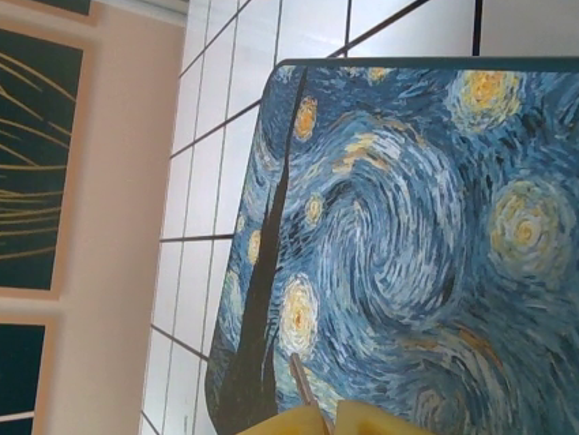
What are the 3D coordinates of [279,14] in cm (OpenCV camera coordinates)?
(-0.6, -14.5, 39.1)

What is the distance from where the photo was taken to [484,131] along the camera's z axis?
88mm

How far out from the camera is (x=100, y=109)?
0.707 m

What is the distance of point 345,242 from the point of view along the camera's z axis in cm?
12.2

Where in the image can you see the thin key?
[301,383]

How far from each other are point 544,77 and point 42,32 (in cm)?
72.7

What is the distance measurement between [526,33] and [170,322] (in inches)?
18.07

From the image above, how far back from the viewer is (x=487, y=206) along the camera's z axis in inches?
3.36

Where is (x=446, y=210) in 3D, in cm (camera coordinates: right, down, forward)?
(2.8, -0.1, 9.4)

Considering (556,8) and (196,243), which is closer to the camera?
(556,8)

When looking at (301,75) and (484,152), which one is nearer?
(484,152)

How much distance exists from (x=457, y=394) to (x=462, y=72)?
0.056 m

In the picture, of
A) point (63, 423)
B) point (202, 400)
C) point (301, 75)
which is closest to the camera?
point (301, 75)

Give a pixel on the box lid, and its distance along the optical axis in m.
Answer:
(495, 246), 0.083 m

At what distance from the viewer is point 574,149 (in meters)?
0.072

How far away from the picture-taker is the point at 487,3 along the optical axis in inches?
7.85

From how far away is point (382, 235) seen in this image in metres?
0.110

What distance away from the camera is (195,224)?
20.55 inches

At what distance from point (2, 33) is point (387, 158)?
69.6 cm
